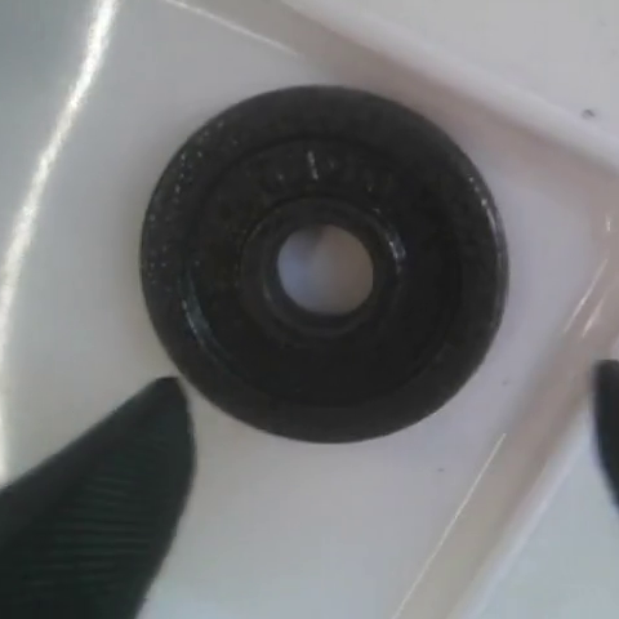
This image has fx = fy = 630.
What's the approach distance from the fingertips to the plate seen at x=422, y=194?
5.0 centimetres

how far left-right is the plate relative to the hand
right by 1.1 centimetres

Where does the plate lie vertically with respect to the gripper's line of approach, according to the wrist camera?
up by 3.8 centimetres

